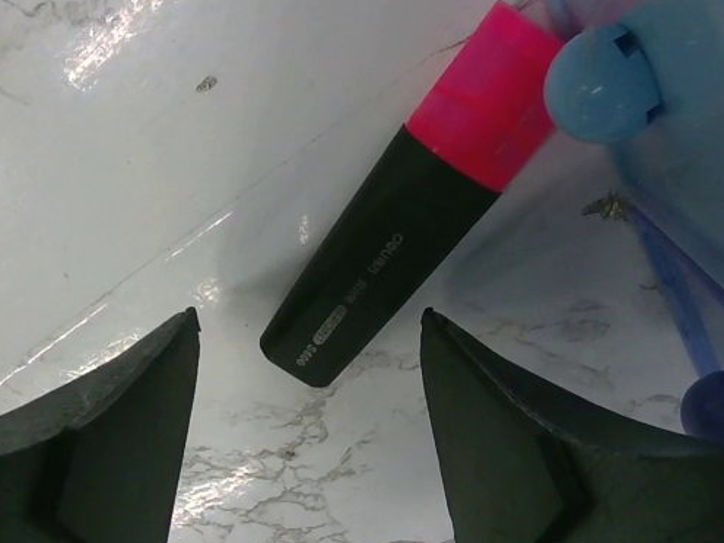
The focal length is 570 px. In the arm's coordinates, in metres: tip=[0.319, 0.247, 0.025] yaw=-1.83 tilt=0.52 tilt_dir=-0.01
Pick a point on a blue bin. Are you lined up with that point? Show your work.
Blue bin: at (683, 57)
Going straight down, the gripper lands at: (308, 327)
Offset right in the image ≈ 0.059 m
Offset up in the image ≈ 0.069 m
Image right, in the arm's axes = (cos(yaw), sin(yaw)) = (cos(-1.83), sin(-1.83)) = (-0.256, -0.967)
Image up, in the arm's axes = (-sin(yaw), cos(yaw)) = (0.967, -0.256)
Move = offset right · image right + offset up · image up = 0.059 · (-0.256, -0.967) + 0.069 · (0.967, -0.256) = (0.052, -0.075) m
Target = tip + move = (0.319, 0.247) + (0.052, -0.075) = (0.371, 0.172) m
Distance to move = √(0.052² + (-0.075)²) = 0.091 m
Lined up (within 0.02 m)? 0.091 ≥ 0.02, so no
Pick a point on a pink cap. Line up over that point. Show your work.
Pink cap: at (485, 97)
Going straight down, the gripper lands at: (308, 327)
Offset right in the image ≈ 0.039 m
Offset up in the image ≈ 0.059 m
Image right, in the arm's axes = (cos(yaw), sin(yaw)) = (cos(-1.83), sin(-1.83)) = (-0.256, -0.967)
Image up, in the arm's axes = (-sin(yaw), cos(yaw)) = (0.967, -0.256)
Move = offset right · image right + offset up · image up = 0.039 · (-0.256, -0.967) + 0.059 · (0.967, -0.256) = (0.047, -0.053) m
Target = tip + move = (0.319, 0.247) + (0.047, -0.053) = (0.366, 0.194) m
Distance to move = √(0.047² + (-0.053)²) = 0.071 m
Lined up already (within 0.02 m)? 0.071 ≥ 0.02, so no
